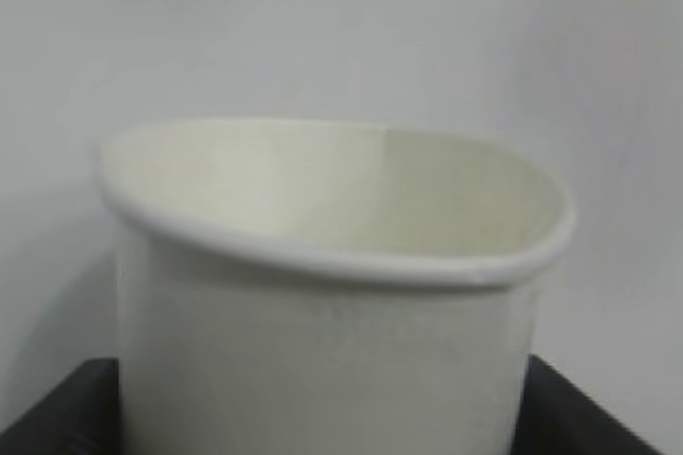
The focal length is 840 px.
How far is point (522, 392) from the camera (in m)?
0.108
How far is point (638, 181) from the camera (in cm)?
18.8
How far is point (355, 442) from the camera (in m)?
0.089
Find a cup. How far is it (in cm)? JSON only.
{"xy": [329, 280], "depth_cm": 8.2}
